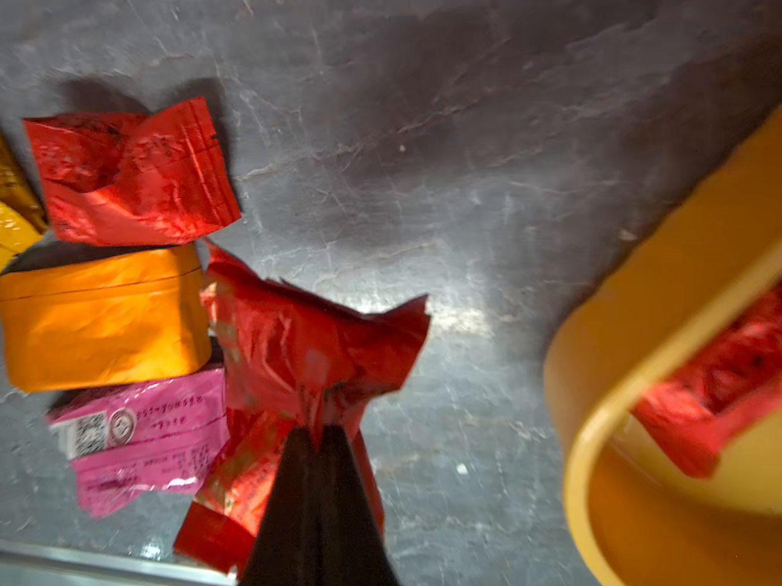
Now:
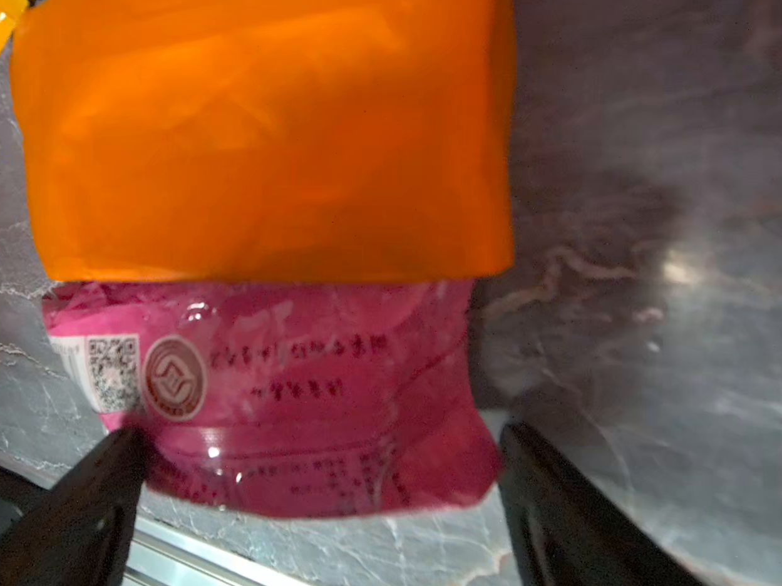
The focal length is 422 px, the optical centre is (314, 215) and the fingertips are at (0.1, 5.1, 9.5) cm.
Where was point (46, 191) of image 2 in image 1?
[24, 355]
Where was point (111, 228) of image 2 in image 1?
[55, 368]
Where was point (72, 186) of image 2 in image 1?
[37, 352]
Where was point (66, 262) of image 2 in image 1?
[34, 383]
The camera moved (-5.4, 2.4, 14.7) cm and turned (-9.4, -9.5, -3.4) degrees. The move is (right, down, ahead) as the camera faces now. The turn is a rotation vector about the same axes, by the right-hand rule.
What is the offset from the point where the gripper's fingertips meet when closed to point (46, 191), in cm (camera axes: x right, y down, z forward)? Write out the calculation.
Same point in image 1: (24, 355)
Lens distortion: small
Without the rotation = (24, 355) rotated by (9.4, 9.5, 3.4) degrees = (120, 259)
Shift in x = 120 - 46 = 74 px
Pixels from centre = 120 - 314 = -194 px
Depth = (focal length × move right - pixels from centre × move ahead) / shift = (422 × (-5.4) - (-194) × 14.7) / 74 = (-2278.8 - (-2851.8)) / 74 = 573 / 74 = 7.7 cm
Right of the camera = (x - centre x) × depth / focal length = (46 - 314) × 7.7 / 422 = -4.9 cm
Down from the camera = (y - centre y) × depth / focal length = (191 - 215) × 7.7 / 422 = -0.4 cm
Offset = (right, down, depth) - fingertips = (-4.9, -0.4, 7.7) - (0.1, 5.1, 9.5) = (-5.0, -5.5, -1.8) cm
Would the fingertips close on that exact spot? no
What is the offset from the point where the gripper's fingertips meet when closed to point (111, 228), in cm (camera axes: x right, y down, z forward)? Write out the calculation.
Same point in image 1: (55, 368)
Lens distortion: small, but non-square pixels can throw off triangulation
Estimated depth ≈ 7.7 cm
Right of the camera = (x - centre x) × depth / focal length = (111 - 314) × 7.7 / 422 = -3.7 cm
Down from the camera = (y - centre y) × depth / focal length = (228 - 215) × 7.7 / 422 = 0.2 cm
Offset = (right, down, depth) - fingertips = (-3.7, 0.2, 7.7) - (0.1, 5.1, 9.5) = (-3.8, -4.9, -1.8) cm
Would the fingertips close on that exact spot? no
